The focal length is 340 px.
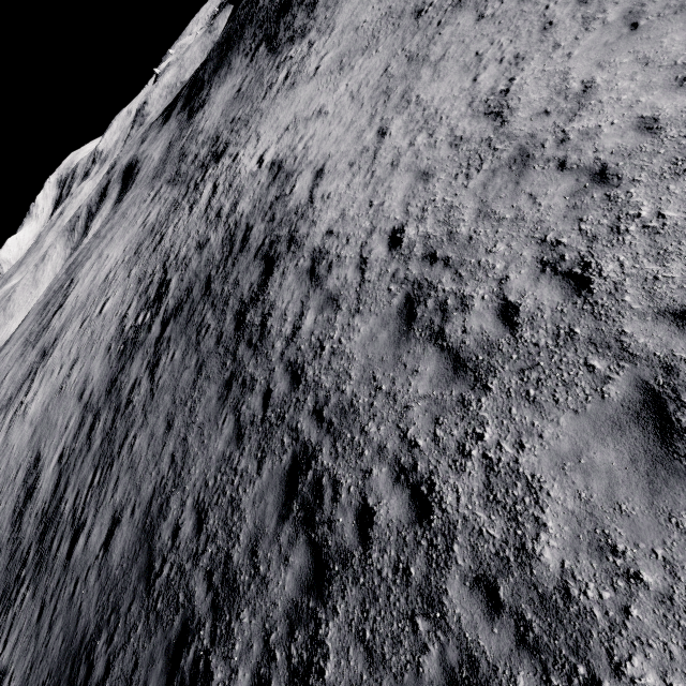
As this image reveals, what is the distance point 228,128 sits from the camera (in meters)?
29.3

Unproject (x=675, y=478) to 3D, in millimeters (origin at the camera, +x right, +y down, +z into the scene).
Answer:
(3519, 1434, 3627)

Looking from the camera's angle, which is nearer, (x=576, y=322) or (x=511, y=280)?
(x=576, y=322)

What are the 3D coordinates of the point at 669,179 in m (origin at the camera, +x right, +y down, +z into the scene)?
(4.95, -2.48, 5.21)

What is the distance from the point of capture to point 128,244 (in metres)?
30.2

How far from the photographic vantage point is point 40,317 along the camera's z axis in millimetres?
39719

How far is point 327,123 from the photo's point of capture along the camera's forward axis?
15617 mm

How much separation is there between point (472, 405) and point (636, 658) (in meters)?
2.99

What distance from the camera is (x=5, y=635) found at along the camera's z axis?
1313 cm

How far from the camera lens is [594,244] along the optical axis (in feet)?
17.6

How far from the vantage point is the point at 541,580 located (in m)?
3.89

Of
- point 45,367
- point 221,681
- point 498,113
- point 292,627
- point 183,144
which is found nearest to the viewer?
point 292,627

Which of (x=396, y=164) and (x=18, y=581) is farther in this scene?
(x=18, y=581)

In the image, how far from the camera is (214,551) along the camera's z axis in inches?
294

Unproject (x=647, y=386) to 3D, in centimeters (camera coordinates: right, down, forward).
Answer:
(367, 52, 413)

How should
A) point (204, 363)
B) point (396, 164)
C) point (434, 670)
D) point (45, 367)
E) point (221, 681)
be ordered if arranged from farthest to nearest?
point (45, 367) > point (204, 363) > point (396, 164) > point (221, 681) > point (434, 670)

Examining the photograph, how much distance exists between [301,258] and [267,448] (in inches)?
231

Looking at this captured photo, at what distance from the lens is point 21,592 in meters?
13.7

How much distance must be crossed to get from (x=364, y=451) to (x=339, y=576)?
1941mm

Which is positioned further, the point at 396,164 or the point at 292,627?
the point at 396,164

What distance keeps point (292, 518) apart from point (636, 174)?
8406 millimetres

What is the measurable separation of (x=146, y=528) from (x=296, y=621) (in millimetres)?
6198

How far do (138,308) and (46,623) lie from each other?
1373cm
